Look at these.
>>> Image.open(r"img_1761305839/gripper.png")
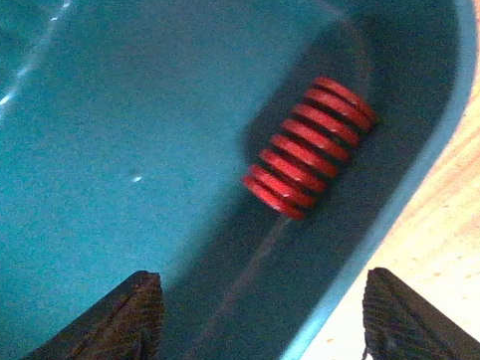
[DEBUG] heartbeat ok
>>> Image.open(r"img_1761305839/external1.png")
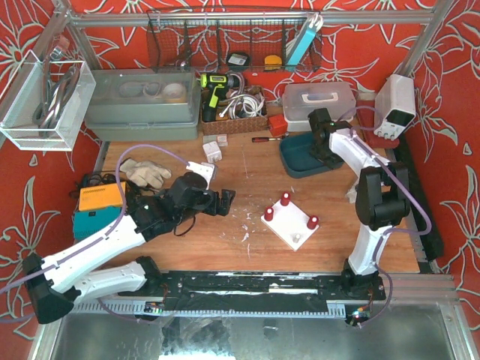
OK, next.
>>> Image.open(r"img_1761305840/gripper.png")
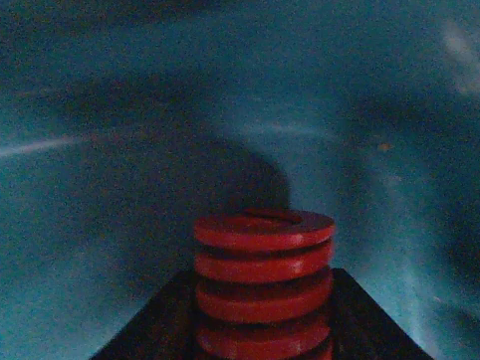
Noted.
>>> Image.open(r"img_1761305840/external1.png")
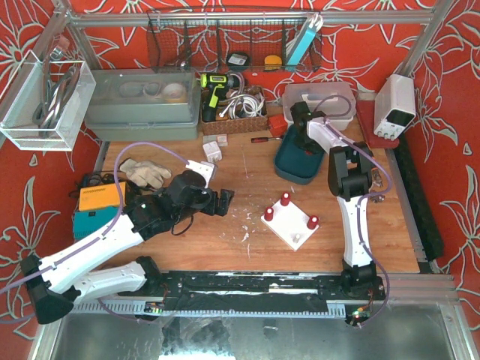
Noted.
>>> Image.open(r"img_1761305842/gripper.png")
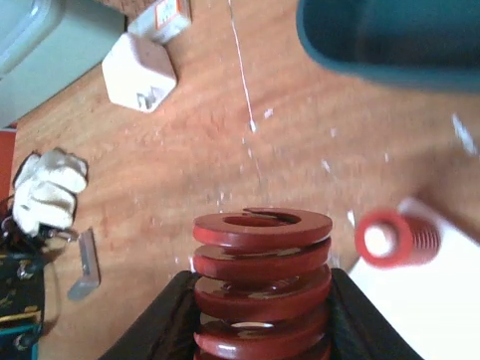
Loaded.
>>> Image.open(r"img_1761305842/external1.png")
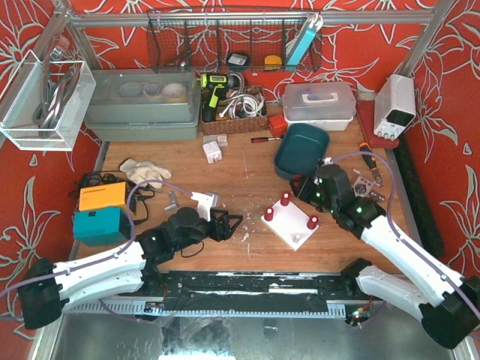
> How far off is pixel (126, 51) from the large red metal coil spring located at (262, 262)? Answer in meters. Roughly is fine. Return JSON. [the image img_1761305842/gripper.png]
{"result_m": 0.37}
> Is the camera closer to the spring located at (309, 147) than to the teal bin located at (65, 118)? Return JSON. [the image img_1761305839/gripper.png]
{"result": true}
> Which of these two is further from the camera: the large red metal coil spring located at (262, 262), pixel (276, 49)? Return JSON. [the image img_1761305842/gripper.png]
{"result": "pixel (276, 49)"}
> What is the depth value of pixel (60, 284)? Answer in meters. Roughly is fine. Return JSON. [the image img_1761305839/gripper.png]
{"result_m": 0.18}
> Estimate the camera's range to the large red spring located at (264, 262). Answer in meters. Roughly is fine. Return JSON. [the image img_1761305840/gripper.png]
{"result_m": 0.08}
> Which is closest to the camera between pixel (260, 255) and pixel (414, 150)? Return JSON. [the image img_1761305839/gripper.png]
{"result": "pixel (414, 150)"}
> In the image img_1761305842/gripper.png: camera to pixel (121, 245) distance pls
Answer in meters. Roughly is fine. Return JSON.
{"result_m": 0.45}
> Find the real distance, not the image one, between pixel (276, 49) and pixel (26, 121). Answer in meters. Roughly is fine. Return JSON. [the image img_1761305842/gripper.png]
{"result_m": 0.56}
